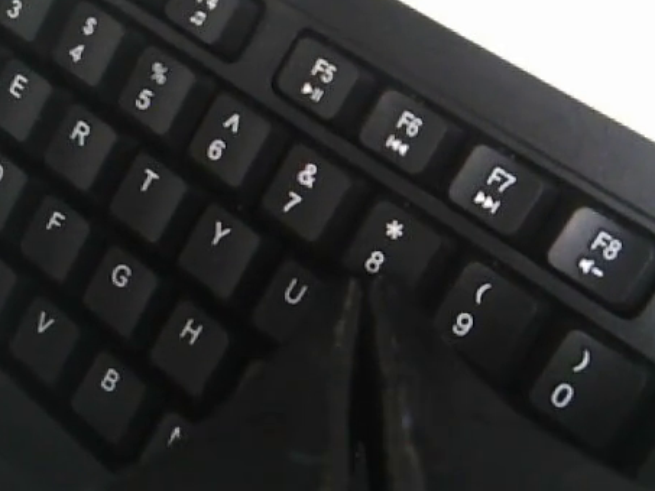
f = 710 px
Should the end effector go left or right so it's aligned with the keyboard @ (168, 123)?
left
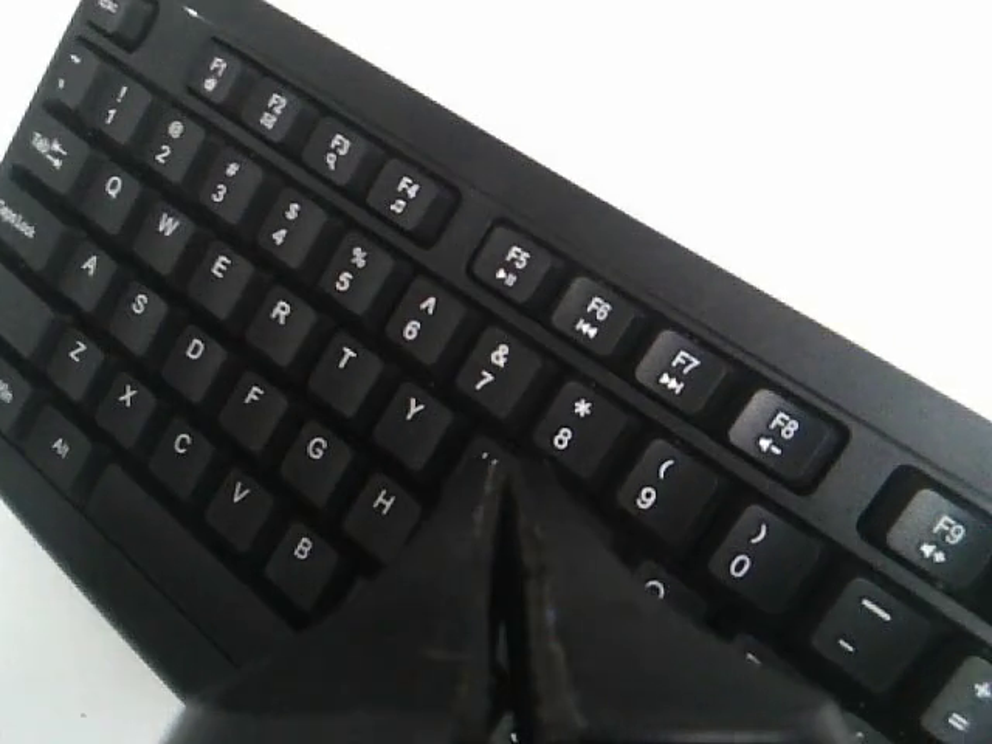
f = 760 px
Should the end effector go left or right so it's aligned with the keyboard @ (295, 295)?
left
